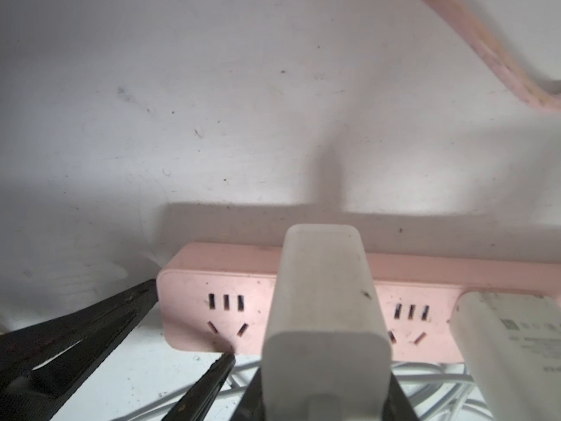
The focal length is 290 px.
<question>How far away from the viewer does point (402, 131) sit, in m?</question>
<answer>0.116 metres</answer>
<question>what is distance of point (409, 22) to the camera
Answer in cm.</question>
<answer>10.3 centimetres</answer>
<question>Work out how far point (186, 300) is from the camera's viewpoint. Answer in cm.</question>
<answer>13.1 centimetres</answer>
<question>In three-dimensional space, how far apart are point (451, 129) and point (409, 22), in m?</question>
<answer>0.042 metres</answer>
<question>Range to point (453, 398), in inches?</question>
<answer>7.0 inches</answer>
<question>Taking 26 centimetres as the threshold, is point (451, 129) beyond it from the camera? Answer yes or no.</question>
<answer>No</answer>
